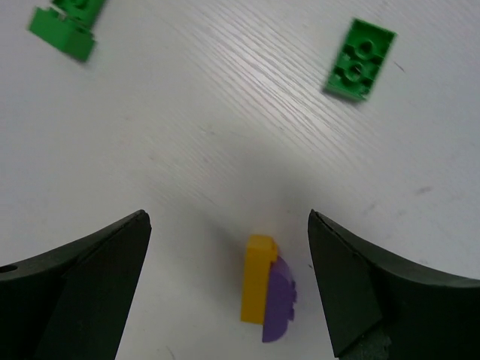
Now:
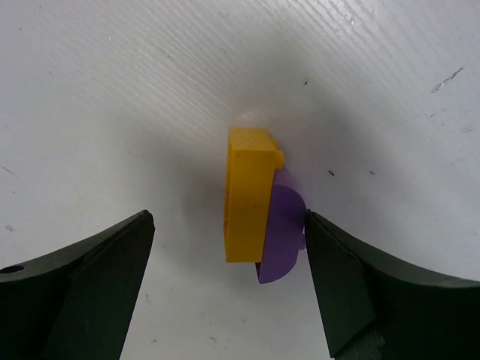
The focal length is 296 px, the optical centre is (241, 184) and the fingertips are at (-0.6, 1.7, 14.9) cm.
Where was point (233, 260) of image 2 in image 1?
[245, 320]
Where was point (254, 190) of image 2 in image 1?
[258, 273]
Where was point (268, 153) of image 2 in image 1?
[266, 250]
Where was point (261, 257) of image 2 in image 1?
[263, 323]
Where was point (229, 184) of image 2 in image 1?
[244, 269]
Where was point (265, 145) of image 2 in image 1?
[265, 246]
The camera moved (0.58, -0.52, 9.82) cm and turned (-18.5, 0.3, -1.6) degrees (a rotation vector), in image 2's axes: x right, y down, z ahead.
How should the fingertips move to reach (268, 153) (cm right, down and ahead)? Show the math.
Same point in image 1: (266, 250)
Lens distortion: small
With the camera's turn undone = (266, 250) rotated by (18.5, -0.3, 1.6) degrees = (263, 154)
Disparity in x = 263 - 268 = -5 px, too small to triangulate
Depth ~ 13.0 cm
Right of the camera = (x - centre x) * depth / focal length = (268 - 241) * 13.0 / 296 = 1.2 cm
Down from the camera = (y - centre y) * depth / focal length = (153 - 184) * 13.0 / 296 = -1.4 cm
From the fingertips = (right, down, depth) - fingertips = (1.2, -1.4, 13.0) - (-0.6, 1.7, 14.9) = (1.8, -3.1, -1.9) cm
Would closing now pinch that exact spot? no
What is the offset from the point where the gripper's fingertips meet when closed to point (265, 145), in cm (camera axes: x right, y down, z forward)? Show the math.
Same point in image 1: (265, 246)
Lens distortion: small
With the camera's turn undone = (265, 246) rotated by (18.5, -0.3, 1.6) degrees = (263, 150)
Disparity in y = 150 - 145 = 5 px, too small to triangulate
Depth ~ 13.5 cm
Right of the camera = (x - centre x) * depth / focal length = (265 - 241) * 13.5 / 296 = 1.1 cm
Down from the camera = (y - centre y) * depth / focal length = (145 - 184) * 13.5 / 296 = -1.8 cm
From the fingertips = (right, down, depth) - fingertips = (1.1, -1.8, 13.5) - (-0.6, 1.7, 14.9) = (1.7, -3.5, -1.4) cm
Would closing now pinch that exact spot? no
